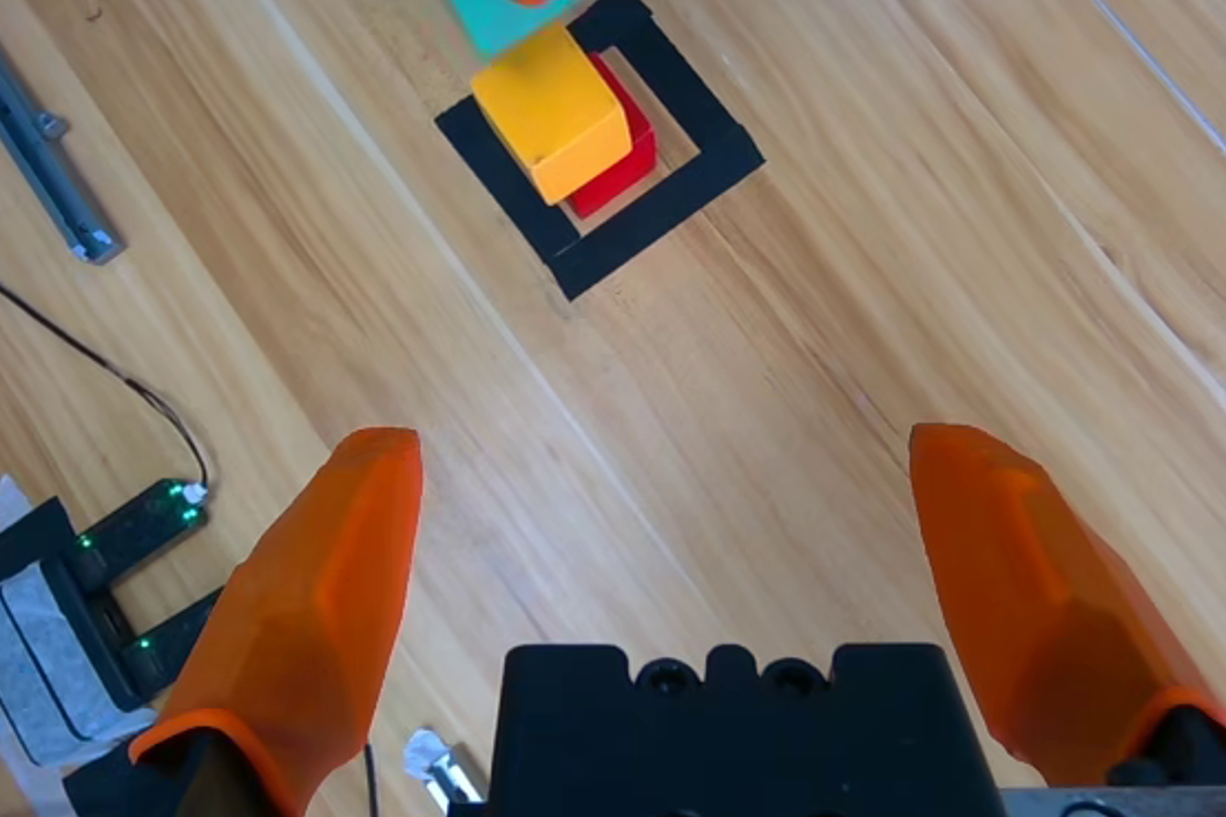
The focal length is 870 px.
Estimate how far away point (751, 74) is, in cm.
37.1
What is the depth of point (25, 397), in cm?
37.5
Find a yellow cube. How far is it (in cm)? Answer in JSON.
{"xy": [541, 91], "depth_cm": 29.1}
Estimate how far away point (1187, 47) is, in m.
0.36
